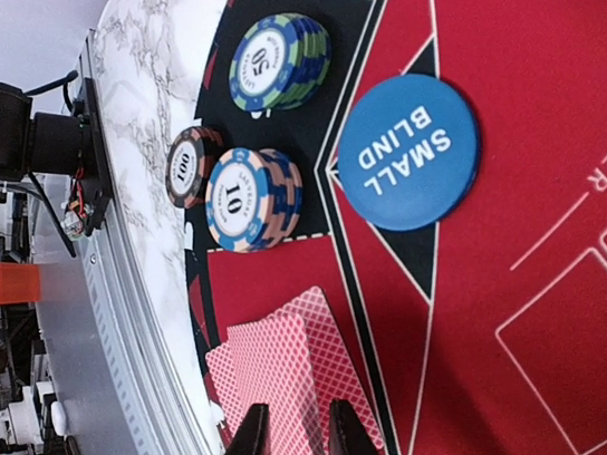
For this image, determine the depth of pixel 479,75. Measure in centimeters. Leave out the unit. 9.8
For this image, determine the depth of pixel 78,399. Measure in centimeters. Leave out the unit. 40.7
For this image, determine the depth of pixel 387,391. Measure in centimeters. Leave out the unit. 11.5
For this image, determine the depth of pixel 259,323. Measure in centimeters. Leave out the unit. 15.4
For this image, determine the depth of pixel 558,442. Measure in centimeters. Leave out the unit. 7.7
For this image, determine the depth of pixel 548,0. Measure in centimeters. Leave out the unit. 8.1
